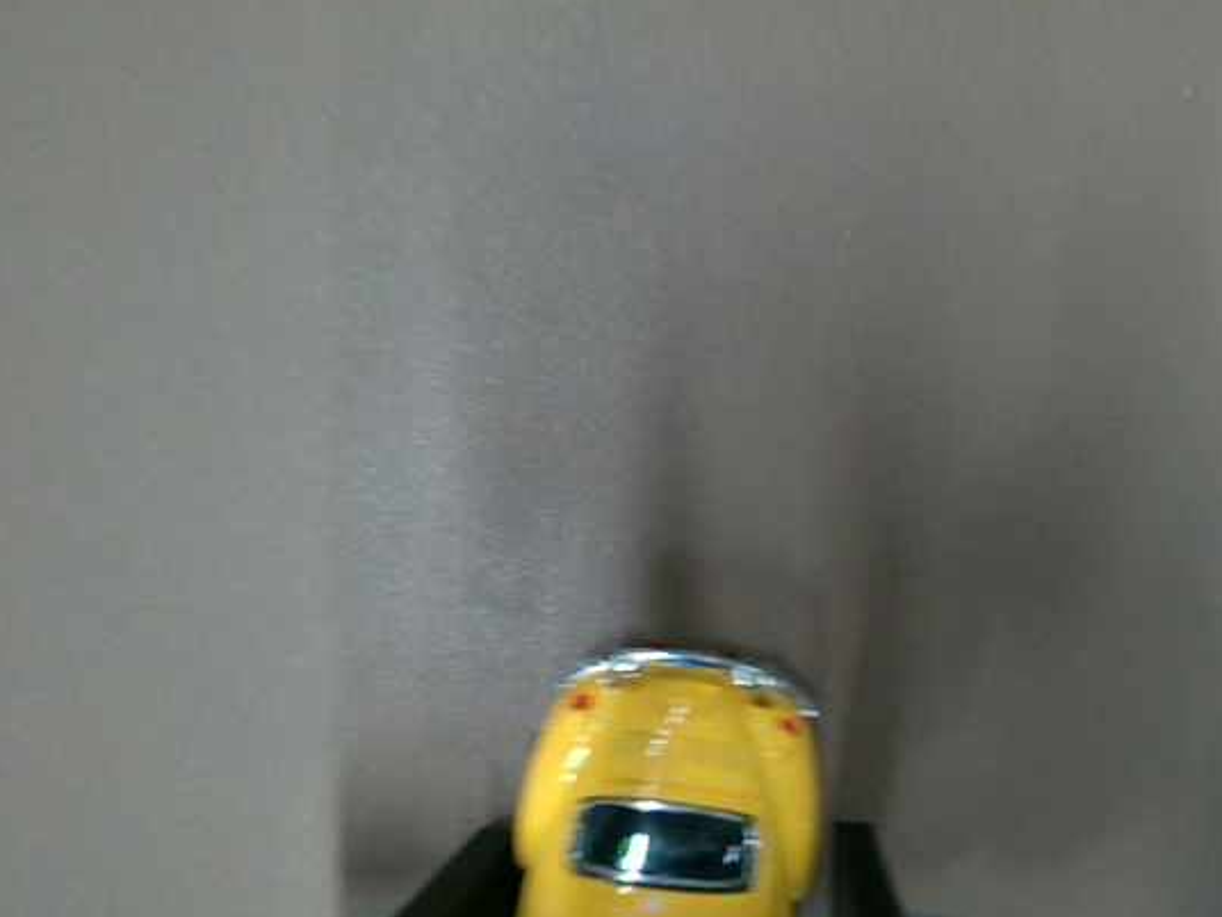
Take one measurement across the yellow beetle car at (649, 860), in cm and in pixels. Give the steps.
Actual span ≈ 4.5 cm
Edges: (515, 856), (811, 866)
Span in pixels = √((811 − 515)² + (866 − 856)²) = 296 px
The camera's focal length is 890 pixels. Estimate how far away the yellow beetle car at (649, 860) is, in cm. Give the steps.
Distance = focal length × actual span / span in pixels = 890 × 4.5 / 296 = 13.5 cm
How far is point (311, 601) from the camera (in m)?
0.144
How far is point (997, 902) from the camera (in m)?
0.152
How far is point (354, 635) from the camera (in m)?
0.144
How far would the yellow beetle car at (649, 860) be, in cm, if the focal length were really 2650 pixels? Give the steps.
Distance = focal length × actual span / span in pixels = 2650 × 4.5 / 296 = 40.3 cm
